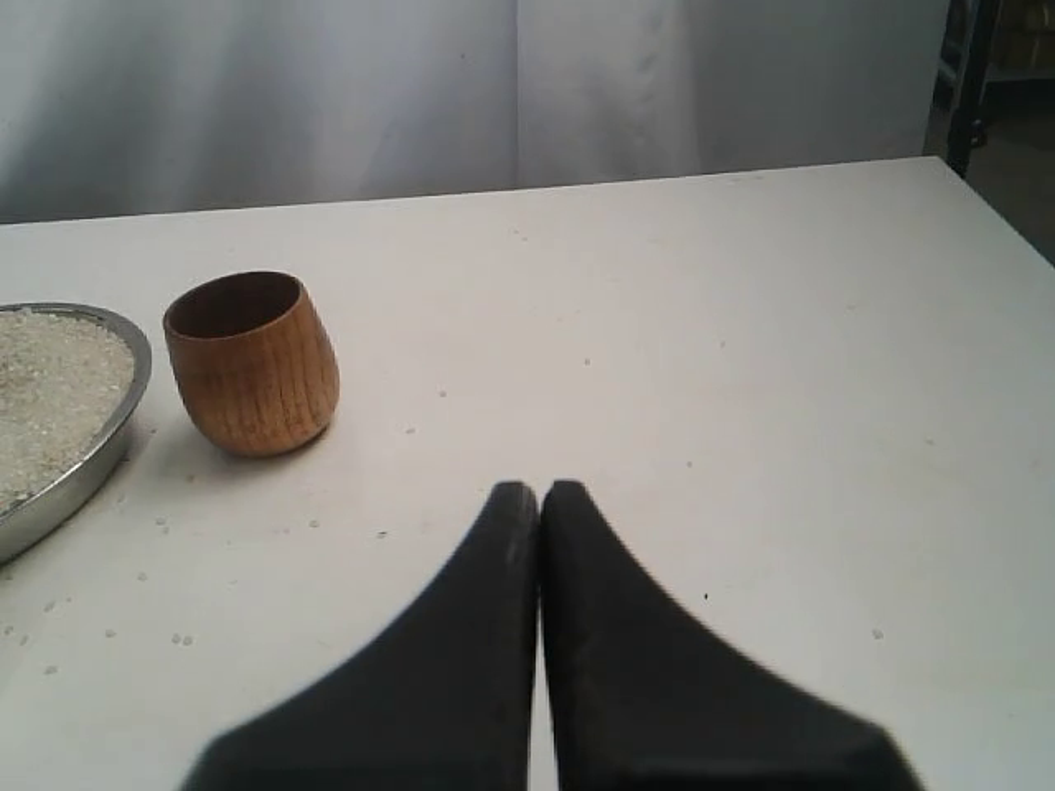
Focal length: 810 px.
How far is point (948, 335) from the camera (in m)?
0.455
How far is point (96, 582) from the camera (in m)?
0.357
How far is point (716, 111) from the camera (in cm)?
81.5
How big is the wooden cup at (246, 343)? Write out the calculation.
Actual span ≈ 9.4 cm
Opposite edges: (224, 277), (283, 452)
Apparent span = √((283 - 224)² + (452 - 277)²) = 185 px
